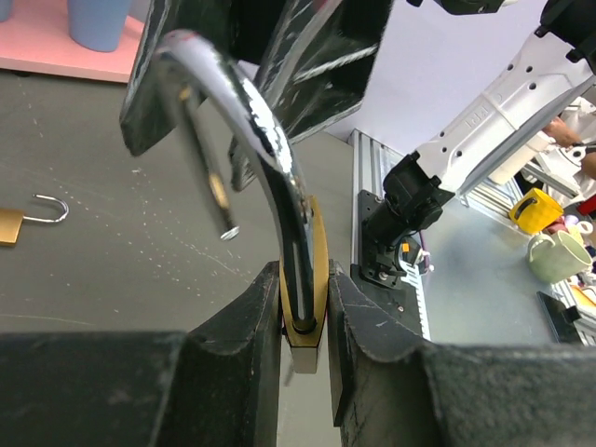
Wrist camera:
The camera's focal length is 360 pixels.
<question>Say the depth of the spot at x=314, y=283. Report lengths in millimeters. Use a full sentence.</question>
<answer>The camera is separated from the spot at x=314, y=283 by 112 mm.</answer>
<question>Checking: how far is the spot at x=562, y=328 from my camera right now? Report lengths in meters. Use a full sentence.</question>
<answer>In camera coordinates, the spot at x=562, y=328 has a depth of 0.686 m.</answer>
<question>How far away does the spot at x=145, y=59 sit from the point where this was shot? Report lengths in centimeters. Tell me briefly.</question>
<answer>The depth of the spot at x=145, y=59 is 10.2 cm.</answer>
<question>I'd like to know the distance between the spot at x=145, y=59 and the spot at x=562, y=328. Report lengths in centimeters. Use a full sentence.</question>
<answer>The spot at x=145, y=59 and the spot at x=562, y=328 sit about 83.2 cm from each other.</answer>
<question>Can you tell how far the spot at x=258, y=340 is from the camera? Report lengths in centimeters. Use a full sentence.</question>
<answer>The distance between the lens and the spot at x=258, y=340 is 8.2 cm.</answer>
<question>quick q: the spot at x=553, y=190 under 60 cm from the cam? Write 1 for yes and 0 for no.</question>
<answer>0</answer>
